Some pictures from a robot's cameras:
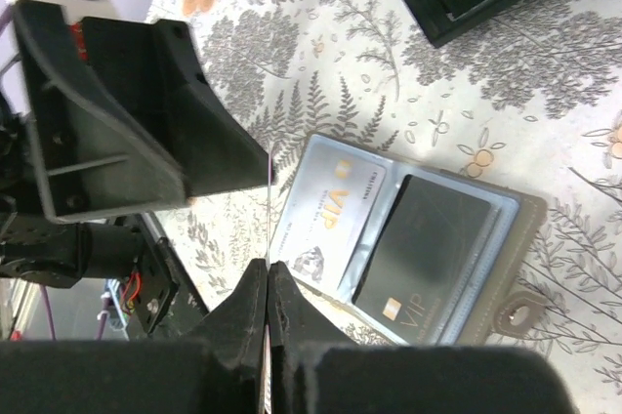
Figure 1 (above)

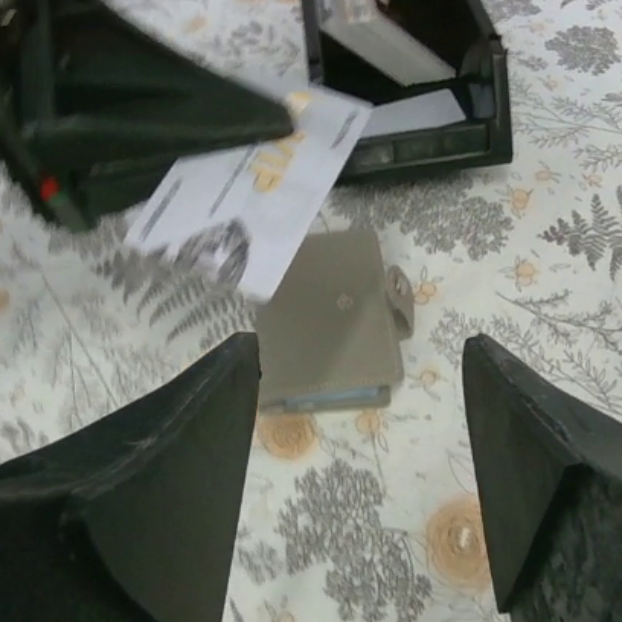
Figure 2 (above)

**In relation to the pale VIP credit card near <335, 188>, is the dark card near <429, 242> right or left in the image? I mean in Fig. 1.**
right

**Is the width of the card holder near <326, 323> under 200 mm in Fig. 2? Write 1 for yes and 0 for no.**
1

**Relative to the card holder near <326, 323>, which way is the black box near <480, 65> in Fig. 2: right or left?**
right

